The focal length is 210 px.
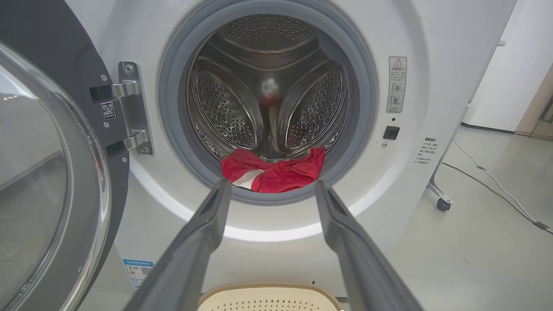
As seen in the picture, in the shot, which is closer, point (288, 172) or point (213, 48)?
point (288, 172)

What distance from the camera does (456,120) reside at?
1.015 feet

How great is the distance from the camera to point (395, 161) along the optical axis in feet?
1.15

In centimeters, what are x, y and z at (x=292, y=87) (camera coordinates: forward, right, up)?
(60.6, 4.6, 23.0)

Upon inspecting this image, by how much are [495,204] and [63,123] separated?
5.399ft

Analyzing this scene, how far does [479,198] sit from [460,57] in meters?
1.27

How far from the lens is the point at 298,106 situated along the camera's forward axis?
25.05 inches

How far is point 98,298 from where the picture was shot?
0.48m

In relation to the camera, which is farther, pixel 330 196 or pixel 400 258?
pixel 400 258

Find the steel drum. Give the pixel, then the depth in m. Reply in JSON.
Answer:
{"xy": [269, 124], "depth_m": 0.665}

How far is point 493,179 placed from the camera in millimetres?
1353

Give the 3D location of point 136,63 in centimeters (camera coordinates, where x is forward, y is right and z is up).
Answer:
(27.5, -18.6, 13.9)

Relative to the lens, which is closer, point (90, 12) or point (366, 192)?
point (90, 12)

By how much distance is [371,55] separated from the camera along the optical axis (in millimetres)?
282

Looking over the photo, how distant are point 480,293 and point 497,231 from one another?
456mm

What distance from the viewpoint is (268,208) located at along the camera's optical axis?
0.40m

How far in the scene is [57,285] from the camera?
0.616ft

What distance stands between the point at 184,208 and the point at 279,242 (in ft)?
0.63
